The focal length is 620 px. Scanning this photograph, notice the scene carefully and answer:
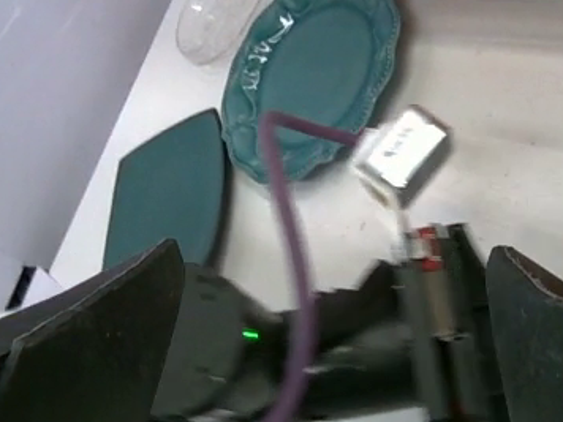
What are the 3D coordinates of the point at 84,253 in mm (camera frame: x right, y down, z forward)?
(-225, 49, 751)

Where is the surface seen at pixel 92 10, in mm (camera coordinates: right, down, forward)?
(-231, -248, 788)

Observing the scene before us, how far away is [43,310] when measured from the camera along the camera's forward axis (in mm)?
105

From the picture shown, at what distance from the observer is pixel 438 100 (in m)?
0.435

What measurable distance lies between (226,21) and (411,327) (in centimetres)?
49.9

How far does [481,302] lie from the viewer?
0.866 ft

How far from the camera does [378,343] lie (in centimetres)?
27.1

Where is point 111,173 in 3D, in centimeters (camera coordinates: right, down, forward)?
(-19.9, -4.6, 76.4)

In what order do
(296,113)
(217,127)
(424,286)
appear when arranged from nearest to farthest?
(424,286) < (296,113) < (217,127)

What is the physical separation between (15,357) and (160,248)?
0.196 ft

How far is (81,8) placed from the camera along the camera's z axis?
77.9 cm

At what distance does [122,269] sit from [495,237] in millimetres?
293

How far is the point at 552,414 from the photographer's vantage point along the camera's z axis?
10.0cm

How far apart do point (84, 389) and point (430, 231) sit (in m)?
0.196

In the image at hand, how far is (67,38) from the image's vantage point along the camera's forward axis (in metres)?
0.781

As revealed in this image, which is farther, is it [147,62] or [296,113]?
[147,62]

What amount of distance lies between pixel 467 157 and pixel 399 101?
3.27 inches

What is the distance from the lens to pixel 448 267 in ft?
0.870

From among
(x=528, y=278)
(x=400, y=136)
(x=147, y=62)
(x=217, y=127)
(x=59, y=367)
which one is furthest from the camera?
(x=147, y=62)

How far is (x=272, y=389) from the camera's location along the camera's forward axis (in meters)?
0.246

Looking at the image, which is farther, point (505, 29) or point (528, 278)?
point (505, 29)

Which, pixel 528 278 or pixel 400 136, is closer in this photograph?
pixel 528 278
